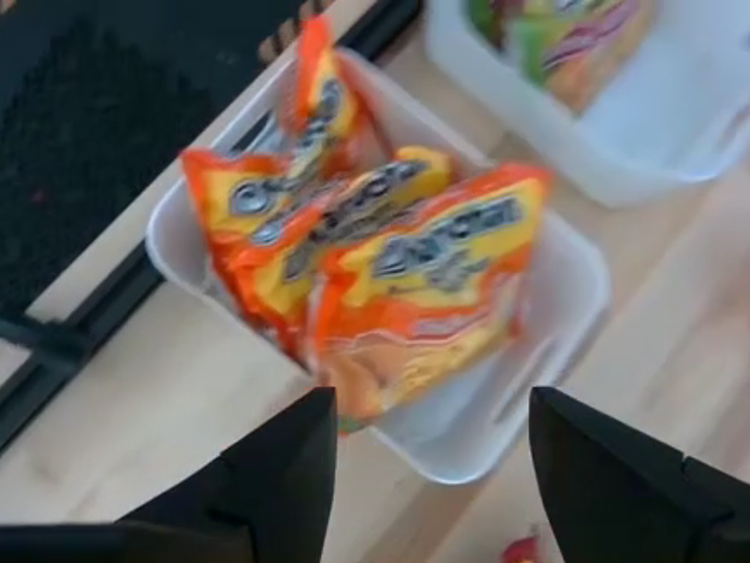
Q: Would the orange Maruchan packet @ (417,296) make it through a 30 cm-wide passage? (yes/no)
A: Yes
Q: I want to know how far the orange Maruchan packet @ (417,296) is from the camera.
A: The depth is 25.5 cm.
